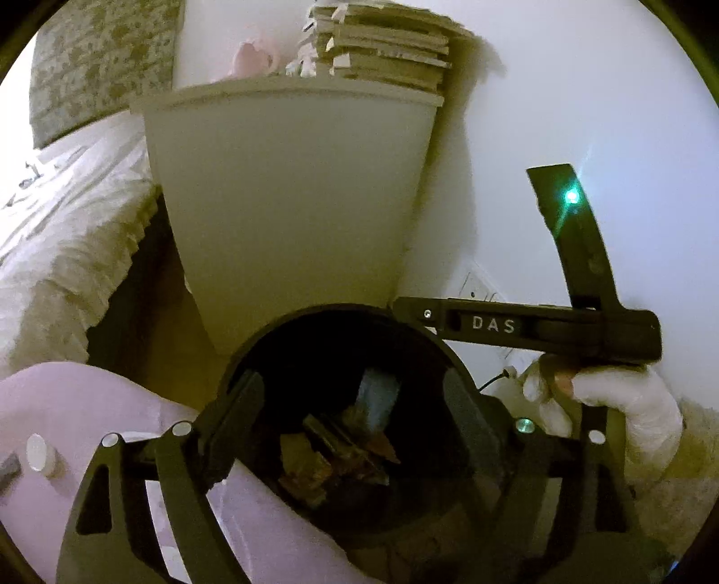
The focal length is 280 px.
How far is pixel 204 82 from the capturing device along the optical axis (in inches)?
11.98

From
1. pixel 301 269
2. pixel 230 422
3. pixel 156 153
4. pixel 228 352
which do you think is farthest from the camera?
pixel 228 352

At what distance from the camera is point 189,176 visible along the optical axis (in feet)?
1.377

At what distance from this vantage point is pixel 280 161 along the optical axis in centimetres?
47.1

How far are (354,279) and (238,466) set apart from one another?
65.7 cm

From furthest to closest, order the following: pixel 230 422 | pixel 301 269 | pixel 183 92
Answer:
pixel 301 269 → pixel 183 92 → pixel 230 422

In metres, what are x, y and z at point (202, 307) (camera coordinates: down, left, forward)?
(0.022, 0.398, 0.656)

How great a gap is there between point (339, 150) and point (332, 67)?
7.78 inches

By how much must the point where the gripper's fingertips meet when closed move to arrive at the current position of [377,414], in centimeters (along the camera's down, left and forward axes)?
(15.8, -4.0, 30.4)

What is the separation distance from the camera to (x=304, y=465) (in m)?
0.403

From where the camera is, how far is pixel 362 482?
1.332 feet

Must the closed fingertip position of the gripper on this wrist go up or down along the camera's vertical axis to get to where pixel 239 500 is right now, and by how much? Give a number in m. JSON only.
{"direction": "down", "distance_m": 0.091}

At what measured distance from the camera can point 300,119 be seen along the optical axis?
0.421 meters

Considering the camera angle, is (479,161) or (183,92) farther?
(479,161)

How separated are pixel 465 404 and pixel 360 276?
2.302 feet

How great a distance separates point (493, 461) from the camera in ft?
0.202

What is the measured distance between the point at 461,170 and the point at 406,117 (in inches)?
6.38

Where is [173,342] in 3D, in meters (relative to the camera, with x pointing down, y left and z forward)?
(0.147, 0.604, 0.783)

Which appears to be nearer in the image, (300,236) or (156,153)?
(156,153)

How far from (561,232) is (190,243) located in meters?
0.625

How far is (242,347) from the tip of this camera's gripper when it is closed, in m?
0.196

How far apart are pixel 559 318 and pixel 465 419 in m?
0.063

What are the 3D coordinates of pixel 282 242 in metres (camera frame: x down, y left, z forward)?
(-0.130, 0.160, 0.609)

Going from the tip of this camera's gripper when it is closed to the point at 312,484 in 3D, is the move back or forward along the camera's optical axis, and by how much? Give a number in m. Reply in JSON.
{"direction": "forward", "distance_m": 0.254}

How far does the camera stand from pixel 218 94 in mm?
324

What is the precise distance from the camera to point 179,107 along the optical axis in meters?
0.314
